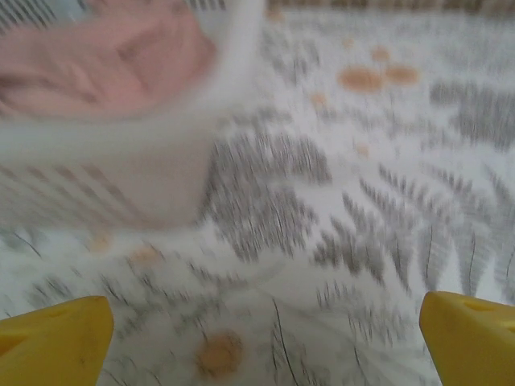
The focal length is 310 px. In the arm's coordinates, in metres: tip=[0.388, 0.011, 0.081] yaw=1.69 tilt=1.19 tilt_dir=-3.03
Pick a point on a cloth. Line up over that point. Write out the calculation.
Cloth: pixel (362, 193)
Spot straight below the gripper: (264, 362)
Offset right in the picture ≈ 0.064 m
Offset up in the picture ≈ 0.096 m
Picture right, in the arm's axes = (cos(yaw), sin(yaw)) = (cos(1.69), sin(1.69)) = (-0.119, 0.993)
Picture up, in the arm's axes = (-sin(yaw), cos(yaw)) = (-0.993, -0.119)
Move = offset right · picture right + offset up · picture up = 0.064 · (-0.119, 0.993) + 0.096 · (-0.993, -0.119) = (-0.103, 0.052) m
Goal = tip + move = (0.388, 0.011) + (-0.103, 0.052) = (0.285, 0.063) m
Length of the move = √((-0.103)² + 0.052²) = 0.115 m
Lined up before moving (within 0.02 m)? 0.115 ≥ 0.02, so no
